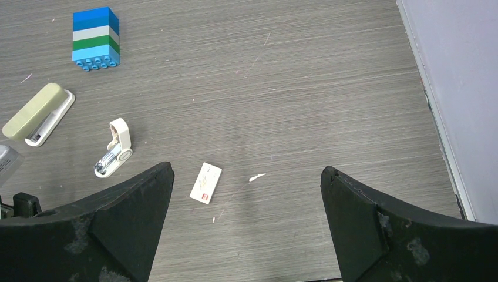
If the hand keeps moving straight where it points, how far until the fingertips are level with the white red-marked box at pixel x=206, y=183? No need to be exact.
11 cm.

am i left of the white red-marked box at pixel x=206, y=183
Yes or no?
No.

